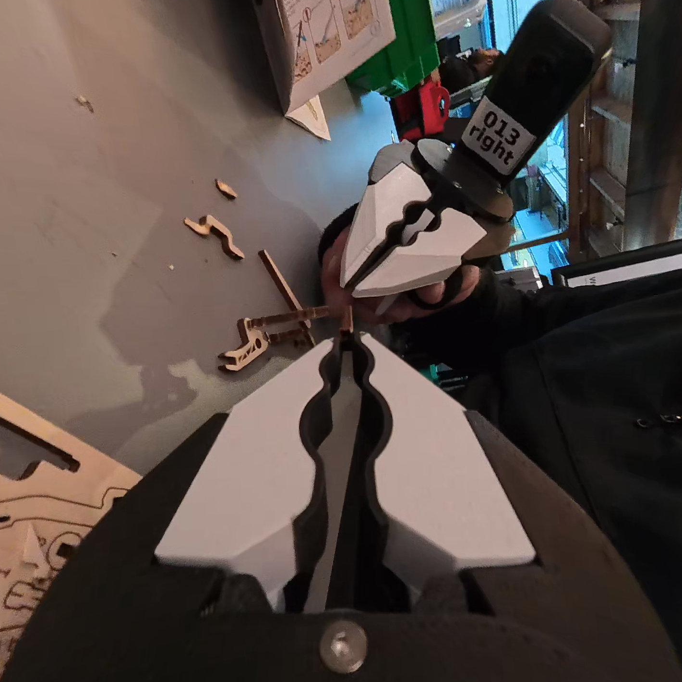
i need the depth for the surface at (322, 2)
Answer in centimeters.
23.7 cm
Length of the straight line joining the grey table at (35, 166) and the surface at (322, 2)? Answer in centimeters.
20.6 cm
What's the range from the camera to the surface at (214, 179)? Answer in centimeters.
18.3 cm
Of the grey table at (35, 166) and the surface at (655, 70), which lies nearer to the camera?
The grey table at (35, 166)
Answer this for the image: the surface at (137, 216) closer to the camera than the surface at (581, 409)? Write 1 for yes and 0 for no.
1
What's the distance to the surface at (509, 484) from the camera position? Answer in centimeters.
7.3 cm
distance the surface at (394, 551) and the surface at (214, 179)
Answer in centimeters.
17.3 cm
